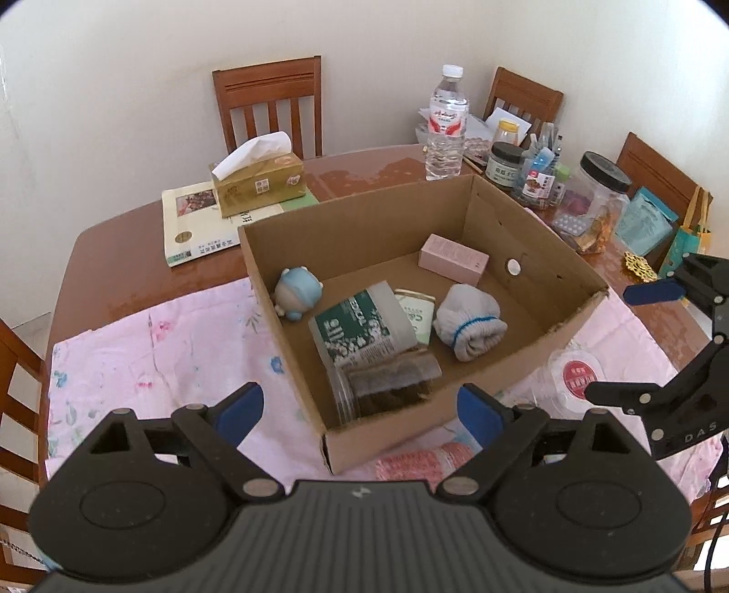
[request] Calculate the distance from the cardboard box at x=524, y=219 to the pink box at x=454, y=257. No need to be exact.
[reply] approx. 10 centimeters
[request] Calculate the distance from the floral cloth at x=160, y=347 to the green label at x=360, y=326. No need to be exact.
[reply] approx. 22 centimeters
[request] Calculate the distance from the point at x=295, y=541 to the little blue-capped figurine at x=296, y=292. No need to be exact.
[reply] approx. 30 centimeters
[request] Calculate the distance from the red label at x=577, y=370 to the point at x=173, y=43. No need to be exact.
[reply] approx. 131 centimeters
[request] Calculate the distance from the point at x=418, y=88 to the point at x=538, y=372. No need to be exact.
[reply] approx. 134 centimeters
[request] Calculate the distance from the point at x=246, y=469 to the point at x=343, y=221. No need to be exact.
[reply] approx. 31 centimeters
